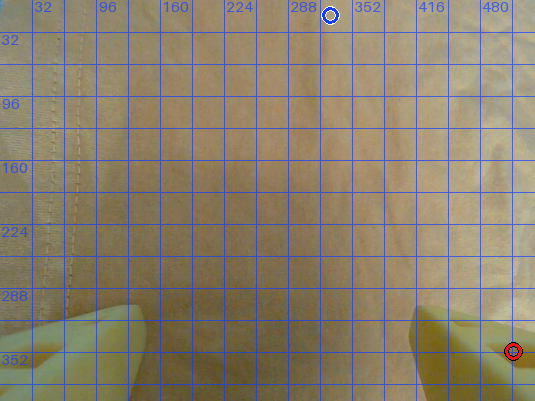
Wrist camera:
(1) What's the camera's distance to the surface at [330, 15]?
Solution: approx. 143 millimetres
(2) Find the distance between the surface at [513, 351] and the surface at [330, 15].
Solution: approx. 138 millimetres
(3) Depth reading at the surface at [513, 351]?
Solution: approx. 70 millimetres
